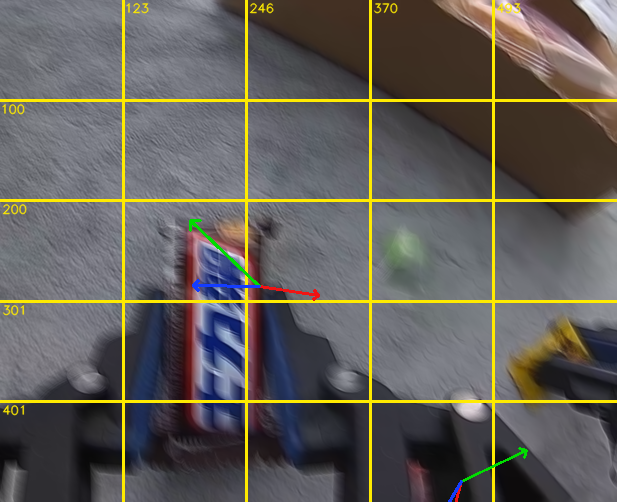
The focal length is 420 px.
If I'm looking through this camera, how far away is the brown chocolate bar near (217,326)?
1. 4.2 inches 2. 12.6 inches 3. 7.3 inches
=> 1
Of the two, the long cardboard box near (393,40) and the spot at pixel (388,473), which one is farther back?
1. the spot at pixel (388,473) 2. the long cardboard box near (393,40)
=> 2
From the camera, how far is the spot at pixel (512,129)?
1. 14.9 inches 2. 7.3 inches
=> 2
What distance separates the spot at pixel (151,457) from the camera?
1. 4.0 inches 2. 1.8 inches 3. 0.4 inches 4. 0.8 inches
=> 1
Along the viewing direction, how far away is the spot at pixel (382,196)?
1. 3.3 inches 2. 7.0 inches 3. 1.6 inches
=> 2
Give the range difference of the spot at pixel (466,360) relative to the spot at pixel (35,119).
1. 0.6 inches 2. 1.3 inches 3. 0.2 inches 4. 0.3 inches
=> 2
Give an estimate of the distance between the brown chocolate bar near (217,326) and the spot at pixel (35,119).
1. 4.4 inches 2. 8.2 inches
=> 1
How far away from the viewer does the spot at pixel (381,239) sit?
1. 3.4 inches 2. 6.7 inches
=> 2
